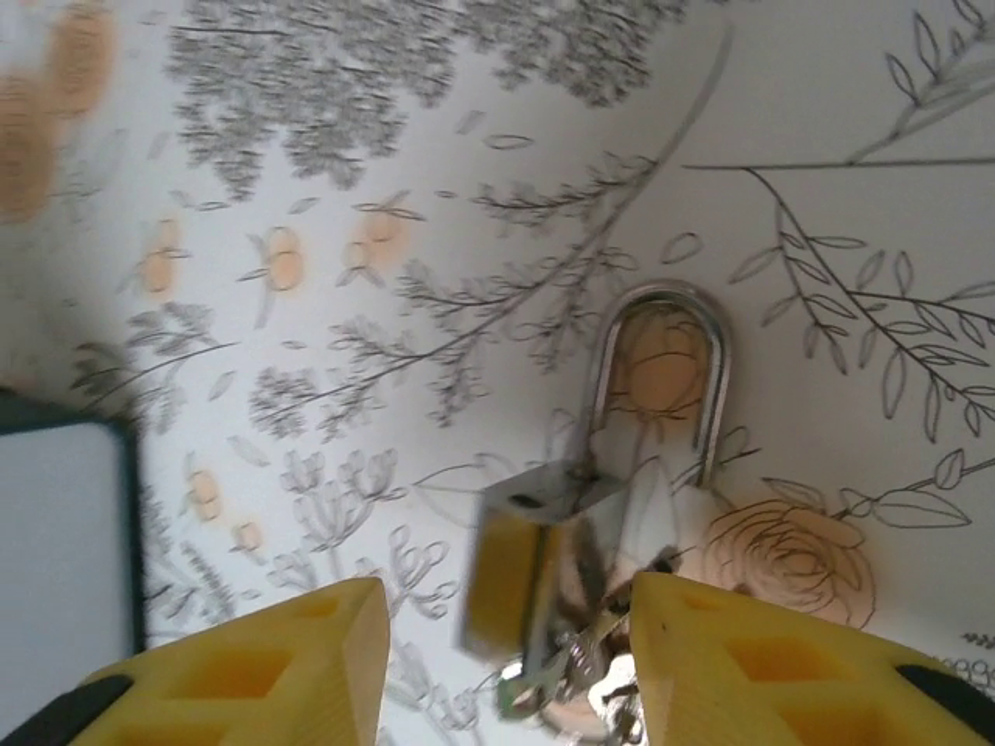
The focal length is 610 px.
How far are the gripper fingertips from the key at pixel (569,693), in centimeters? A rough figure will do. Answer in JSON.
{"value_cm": 4}
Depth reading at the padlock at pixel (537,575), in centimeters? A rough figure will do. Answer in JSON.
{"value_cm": 9}
